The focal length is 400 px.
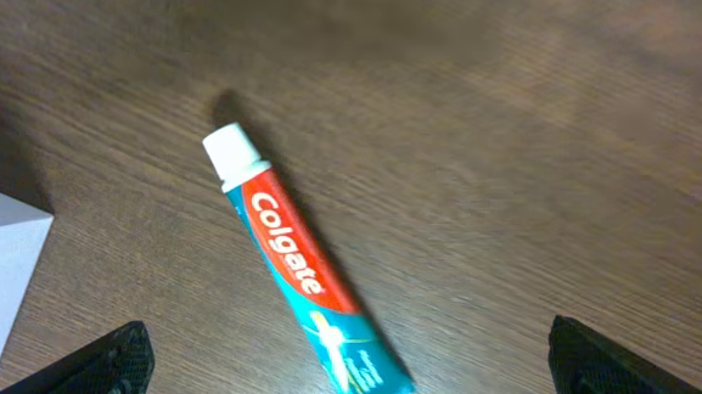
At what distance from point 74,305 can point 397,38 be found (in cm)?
19.1

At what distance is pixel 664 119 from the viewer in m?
0.18

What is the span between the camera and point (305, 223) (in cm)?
17.9

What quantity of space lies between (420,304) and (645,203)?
116 mm

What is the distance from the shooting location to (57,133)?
170 millimetres

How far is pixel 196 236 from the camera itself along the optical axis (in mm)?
177

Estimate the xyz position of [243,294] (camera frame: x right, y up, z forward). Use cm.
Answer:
(-4.9, -4.5, 18.0)

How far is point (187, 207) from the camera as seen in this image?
176mm

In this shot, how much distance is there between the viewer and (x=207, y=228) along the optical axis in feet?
0.58

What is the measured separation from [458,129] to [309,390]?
0.14m

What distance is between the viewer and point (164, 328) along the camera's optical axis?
0.18 meters

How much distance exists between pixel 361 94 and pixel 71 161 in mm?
133

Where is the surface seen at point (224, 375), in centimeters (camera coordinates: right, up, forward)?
(-6.0, -8.4, 18.3)

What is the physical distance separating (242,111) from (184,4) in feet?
0.17

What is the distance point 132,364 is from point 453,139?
14.8 centimetres

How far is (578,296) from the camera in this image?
0.19 meters

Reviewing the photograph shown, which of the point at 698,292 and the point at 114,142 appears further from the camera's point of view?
the point at 698,292

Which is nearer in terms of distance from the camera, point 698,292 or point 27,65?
point 27,65

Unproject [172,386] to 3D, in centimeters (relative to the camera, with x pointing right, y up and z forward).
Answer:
(-8.4, -8.9, 18.2)

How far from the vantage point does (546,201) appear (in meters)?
0.18
